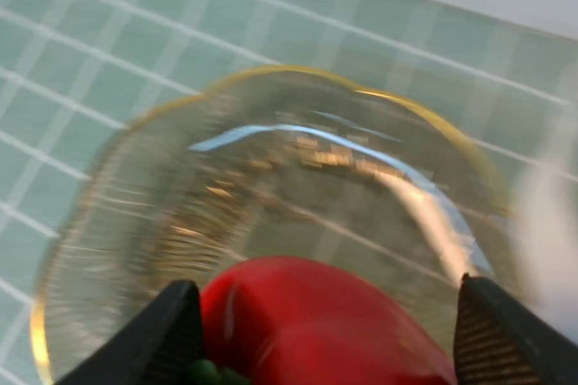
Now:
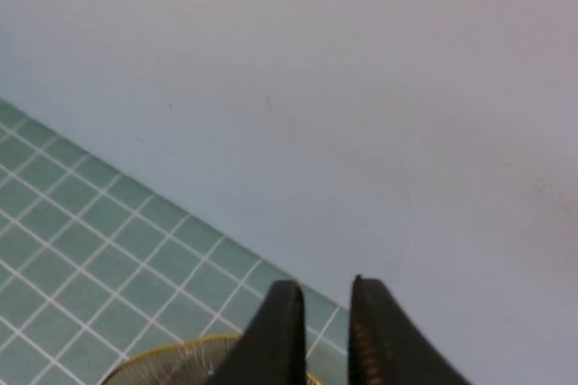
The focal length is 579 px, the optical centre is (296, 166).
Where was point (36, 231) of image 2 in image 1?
out of view
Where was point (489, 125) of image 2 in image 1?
out of view
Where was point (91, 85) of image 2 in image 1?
out of view
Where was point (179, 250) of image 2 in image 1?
out of view
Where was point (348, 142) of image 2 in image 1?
out of view
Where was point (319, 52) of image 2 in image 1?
out of view
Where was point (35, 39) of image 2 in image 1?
out of view
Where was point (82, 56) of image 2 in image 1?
out of view
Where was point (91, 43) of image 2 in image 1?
out of view
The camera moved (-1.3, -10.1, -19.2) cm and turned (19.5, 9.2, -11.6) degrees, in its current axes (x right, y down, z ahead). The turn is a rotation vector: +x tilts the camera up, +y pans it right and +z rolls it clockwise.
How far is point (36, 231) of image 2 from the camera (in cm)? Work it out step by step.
In image 1: out of view, so can't triangulate
Depth ≈ 60.4 cm
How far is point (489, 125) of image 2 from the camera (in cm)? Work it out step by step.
In image 1: out of view, so can't triangulate
Depth ≈ 31.5 cm
